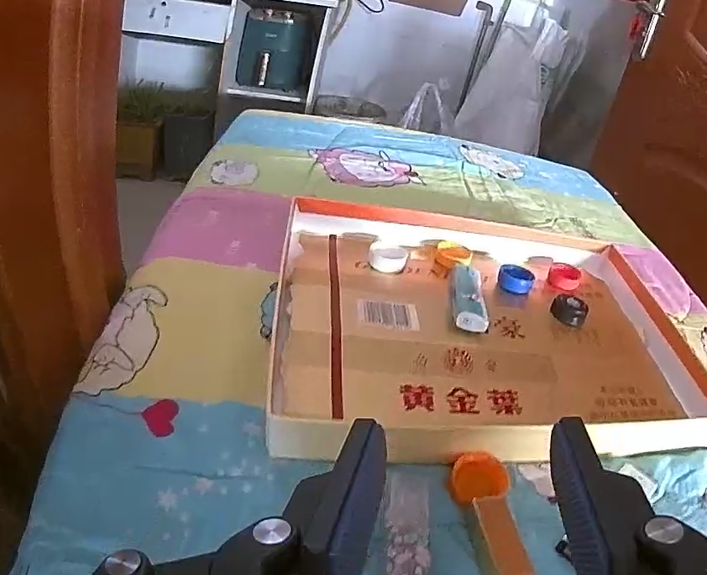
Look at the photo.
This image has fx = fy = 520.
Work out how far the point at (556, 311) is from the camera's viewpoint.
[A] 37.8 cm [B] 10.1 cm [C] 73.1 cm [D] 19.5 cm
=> A
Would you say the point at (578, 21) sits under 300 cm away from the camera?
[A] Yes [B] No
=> A
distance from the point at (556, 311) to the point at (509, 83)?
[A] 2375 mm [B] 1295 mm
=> B
